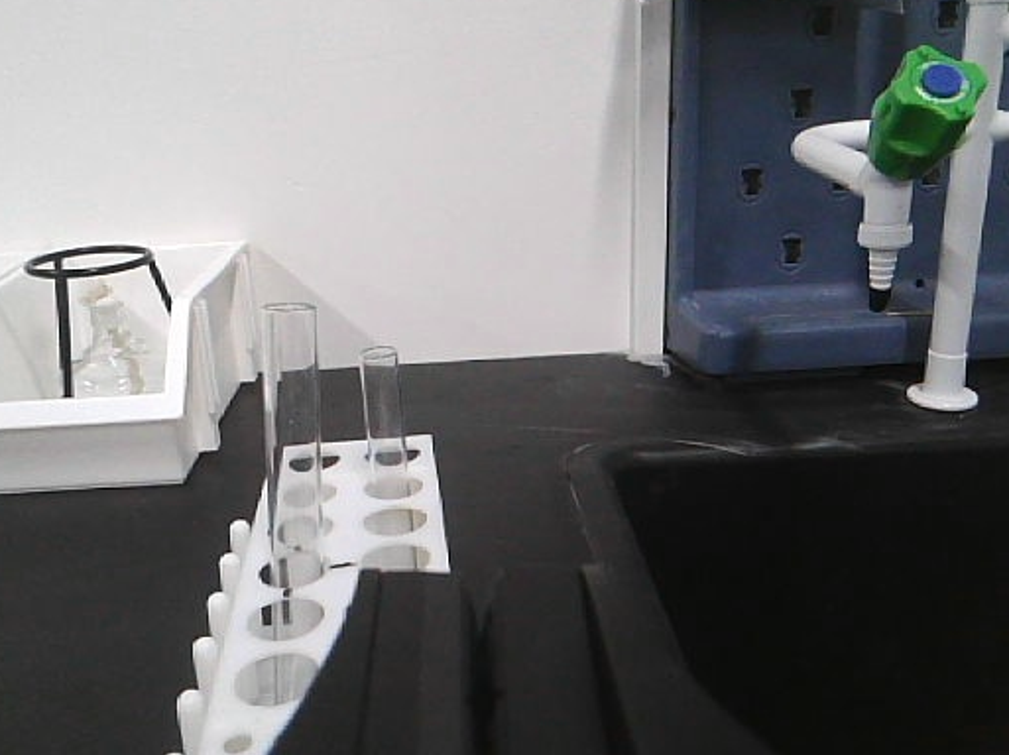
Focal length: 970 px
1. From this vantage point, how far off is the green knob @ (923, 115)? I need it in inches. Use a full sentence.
Along the camera's viewing axis, the green knob @ (923, 115) is 16.6 in out.
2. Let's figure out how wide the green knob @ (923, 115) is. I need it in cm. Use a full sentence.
The physical width of the green knob @ (923, 115) comes out to 3.8 cm.
